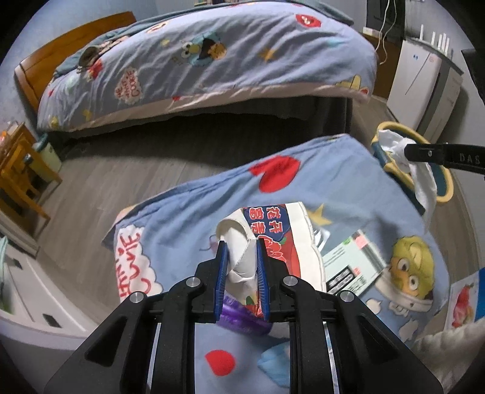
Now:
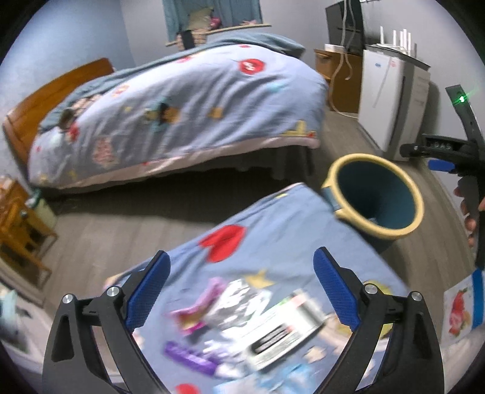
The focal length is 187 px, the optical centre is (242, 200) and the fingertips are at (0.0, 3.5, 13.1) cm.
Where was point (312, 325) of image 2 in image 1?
[376, 270]
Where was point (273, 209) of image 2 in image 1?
[327, 149]
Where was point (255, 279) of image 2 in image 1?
[313, 215]
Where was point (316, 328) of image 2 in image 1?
[377, 275]
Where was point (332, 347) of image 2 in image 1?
[388, 300]
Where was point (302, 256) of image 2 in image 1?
[358, 199]
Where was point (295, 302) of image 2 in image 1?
[358, 243]
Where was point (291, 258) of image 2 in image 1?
[348, 199]
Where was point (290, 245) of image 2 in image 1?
[346, 185]
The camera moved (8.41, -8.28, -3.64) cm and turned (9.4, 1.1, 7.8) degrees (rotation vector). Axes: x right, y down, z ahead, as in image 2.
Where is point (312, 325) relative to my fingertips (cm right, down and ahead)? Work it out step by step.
In image 1: (376, 270)
Lens distortion: too large to triangulate
Estimated depth ≈ 21.0 cm
Right of the camera ≈ 10.0 cm
Down from the camera ≈ 18.0 cm
From the fingertips = (right, down, depth) - fingertips = (10.0, 18.0, 21.0) - (0.0, 3.5, 13.1) = (10.0, 14.5, 7.9) cm
Is that point where the fingertips would close? no
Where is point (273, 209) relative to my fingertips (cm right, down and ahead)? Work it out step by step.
In image 1: (327, 149)
Lens distortion: too large to triangulate
Estimated depth ≈ 38.0 cm
Right of the camera = (x - centre x) * depth / focal length = (273 - 242) * 38.0 / 187 = 6.3 cm
Down from the camera = (y - centre y) * depth / focal length = (209 - 200) * 38.0 / 187 = 1.8 cm
From the fingertips = (right, down, depth) - fingertips = (6.3, 1.8, 38.0) - (0.0, 3.5, 13.1) = (6.3, -1.7, 24.9) cm
Is that point where the fingertips would close? no
